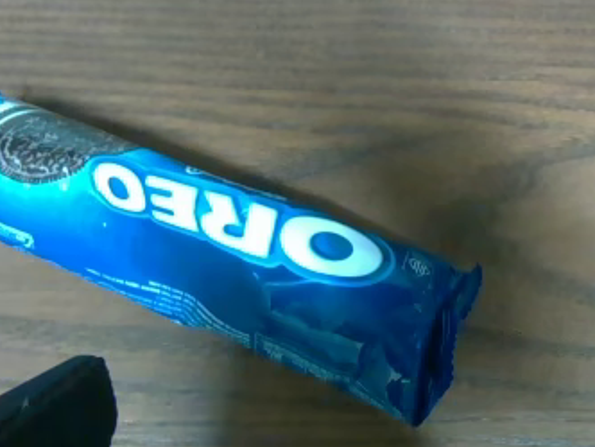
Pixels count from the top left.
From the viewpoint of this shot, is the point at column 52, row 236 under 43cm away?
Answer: yes
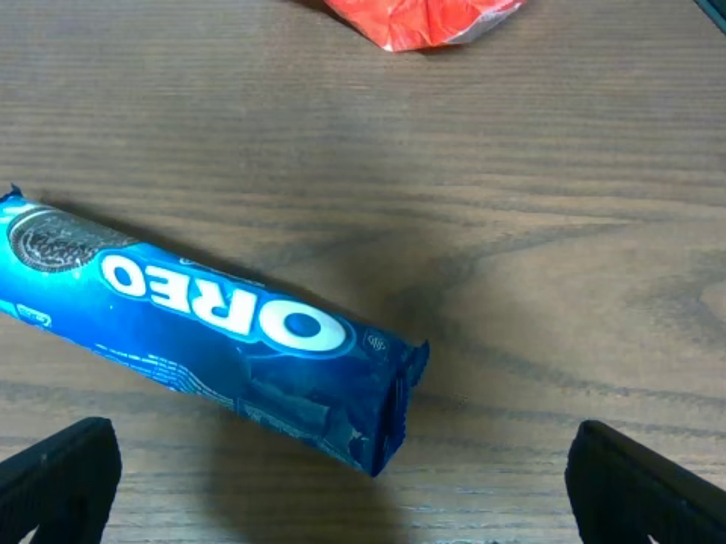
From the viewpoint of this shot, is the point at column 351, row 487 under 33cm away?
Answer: yes
